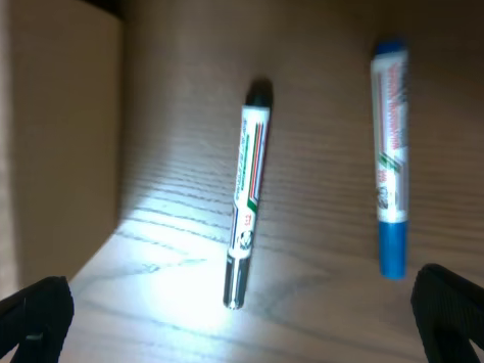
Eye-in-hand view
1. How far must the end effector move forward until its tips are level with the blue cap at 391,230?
around 0.094 m
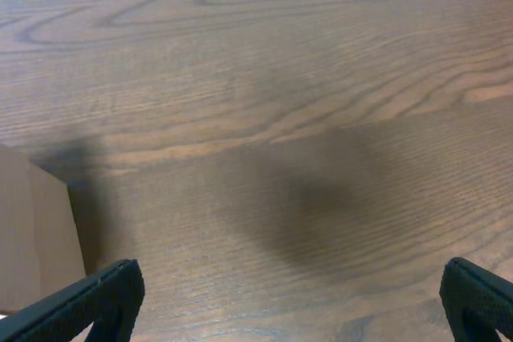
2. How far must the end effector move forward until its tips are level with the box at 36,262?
around 0.093 m
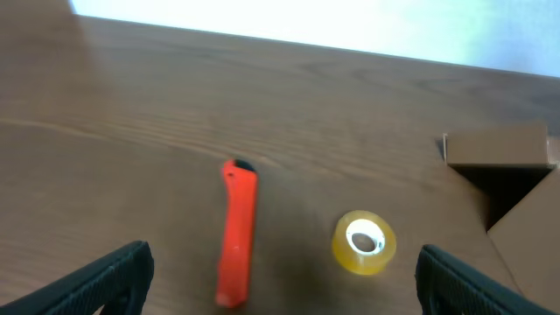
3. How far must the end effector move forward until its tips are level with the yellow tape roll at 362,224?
around 0.143 m
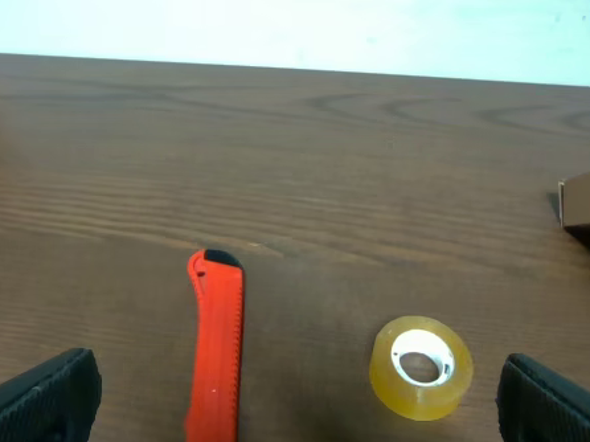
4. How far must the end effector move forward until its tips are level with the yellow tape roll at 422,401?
around 0.088 m
